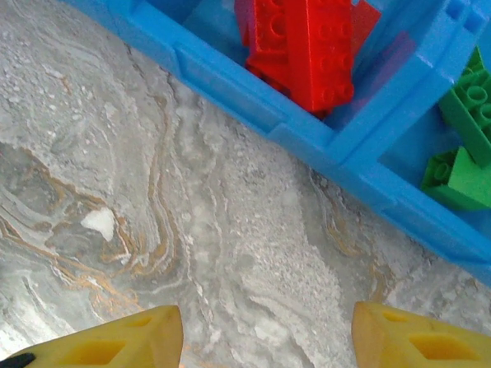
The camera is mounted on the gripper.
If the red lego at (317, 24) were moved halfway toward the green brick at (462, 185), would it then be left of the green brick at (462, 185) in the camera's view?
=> yes
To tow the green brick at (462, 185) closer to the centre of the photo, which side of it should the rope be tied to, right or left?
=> left
